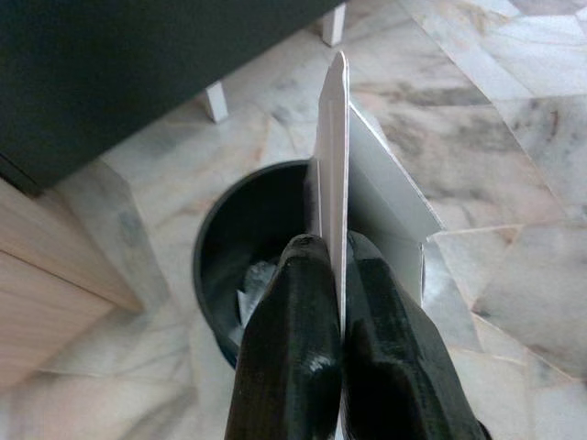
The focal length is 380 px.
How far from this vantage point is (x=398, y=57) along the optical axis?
967 mm

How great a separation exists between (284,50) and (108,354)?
31.60 inches

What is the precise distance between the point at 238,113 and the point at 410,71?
1.491 ft

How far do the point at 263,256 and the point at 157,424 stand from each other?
33.1 centimetres

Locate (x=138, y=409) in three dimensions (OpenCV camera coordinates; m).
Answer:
(-0.264, 0.317, 0.625)

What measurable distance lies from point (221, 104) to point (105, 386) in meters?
0.60

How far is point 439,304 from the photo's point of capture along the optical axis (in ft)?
2.35

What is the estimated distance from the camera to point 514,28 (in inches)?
40.34

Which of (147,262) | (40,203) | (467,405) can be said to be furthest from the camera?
(147,262)

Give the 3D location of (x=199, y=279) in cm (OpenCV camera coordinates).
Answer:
(-10.8, 6.6, 42.4)

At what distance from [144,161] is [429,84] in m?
0.72

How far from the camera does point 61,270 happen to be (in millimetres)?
441

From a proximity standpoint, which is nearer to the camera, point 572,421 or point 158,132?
point 572,421

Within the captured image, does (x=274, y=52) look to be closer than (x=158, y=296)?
No

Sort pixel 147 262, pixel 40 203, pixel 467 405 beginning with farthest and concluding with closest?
pixel 147 262
pixel 40 203
pixel 467 405

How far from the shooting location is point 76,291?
49.4cm

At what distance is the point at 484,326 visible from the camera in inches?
27.66

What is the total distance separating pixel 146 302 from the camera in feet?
2.30

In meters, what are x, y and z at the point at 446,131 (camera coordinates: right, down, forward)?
(0.362, -0.214, 0.887)

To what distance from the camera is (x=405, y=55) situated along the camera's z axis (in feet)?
3.19

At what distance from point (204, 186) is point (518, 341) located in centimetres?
69.6

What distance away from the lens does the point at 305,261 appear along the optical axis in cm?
7.0
